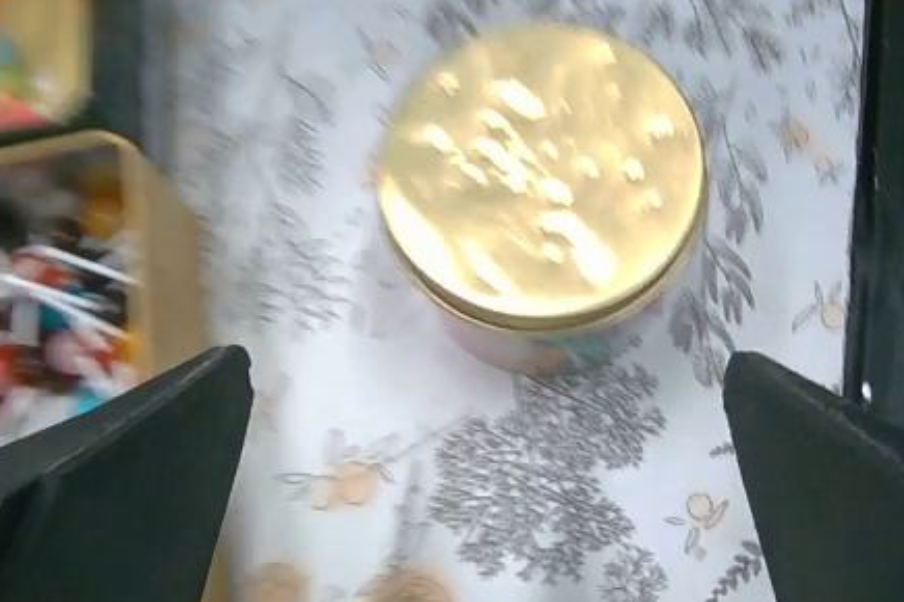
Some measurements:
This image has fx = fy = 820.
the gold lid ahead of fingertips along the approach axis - 6.6 cm.
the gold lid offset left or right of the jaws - 1.2 cm right.
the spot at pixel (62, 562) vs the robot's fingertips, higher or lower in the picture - Lower.
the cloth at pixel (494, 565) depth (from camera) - 23.3 cm.
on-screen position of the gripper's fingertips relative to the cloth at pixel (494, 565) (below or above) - Above.
